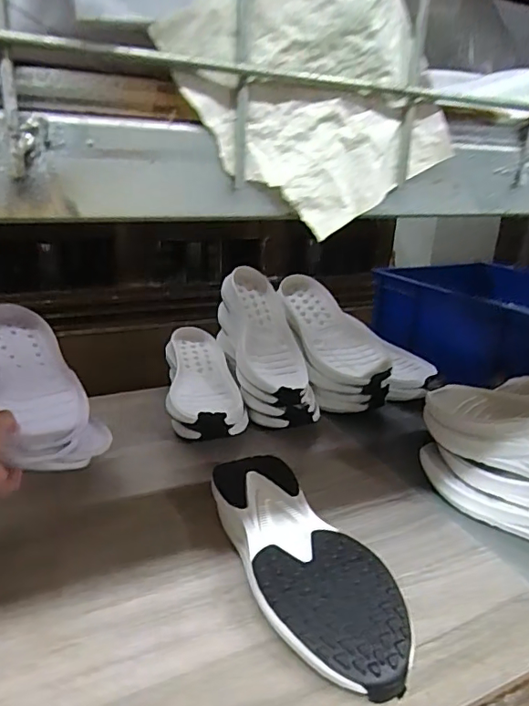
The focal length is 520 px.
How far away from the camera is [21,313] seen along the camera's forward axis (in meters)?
0.759

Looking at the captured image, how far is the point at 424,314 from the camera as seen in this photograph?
1033 mm

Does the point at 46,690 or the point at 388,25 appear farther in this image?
the point at 46,690

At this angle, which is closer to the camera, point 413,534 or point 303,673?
point 303,673

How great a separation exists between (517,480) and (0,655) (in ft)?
1.694

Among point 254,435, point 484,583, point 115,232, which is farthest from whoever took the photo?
point 115,232

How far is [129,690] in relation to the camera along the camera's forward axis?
38.8 centimetres

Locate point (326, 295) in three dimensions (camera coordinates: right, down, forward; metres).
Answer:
(0.109, -0.102, 0.925)

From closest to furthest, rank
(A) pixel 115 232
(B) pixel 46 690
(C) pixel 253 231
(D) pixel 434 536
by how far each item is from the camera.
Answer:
(B) pixel 46 690 < (D) pixel 434 536 < (A) pixel 115 232 < (C) pixel 253 231

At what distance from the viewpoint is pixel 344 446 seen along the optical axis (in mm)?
726

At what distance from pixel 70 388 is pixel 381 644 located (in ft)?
1.557

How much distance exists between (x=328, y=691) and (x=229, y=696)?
0.074 metres

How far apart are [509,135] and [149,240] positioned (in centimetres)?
150.5

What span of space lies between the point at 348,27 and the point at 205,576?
1.508ft

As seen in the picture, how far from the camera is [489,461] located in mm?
589

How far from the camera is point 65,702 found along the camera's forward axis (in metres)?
0.378

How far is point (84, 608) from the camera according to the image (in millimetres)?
451

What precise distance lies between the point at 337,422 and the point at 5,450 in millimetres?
456

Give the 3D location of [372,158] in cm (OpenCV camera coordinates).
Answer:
(3.9, -7.1, 19.1)

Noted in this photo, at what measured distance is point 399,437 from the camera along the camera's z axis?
757 mm

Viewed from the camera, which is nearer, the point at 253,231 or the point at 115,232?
the point at 115,232

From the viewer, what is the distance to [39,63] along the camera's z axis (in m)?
0.139

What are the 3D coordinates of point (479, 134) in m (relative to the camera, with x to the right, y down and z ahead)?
(0.088, -0.089, 0.214)
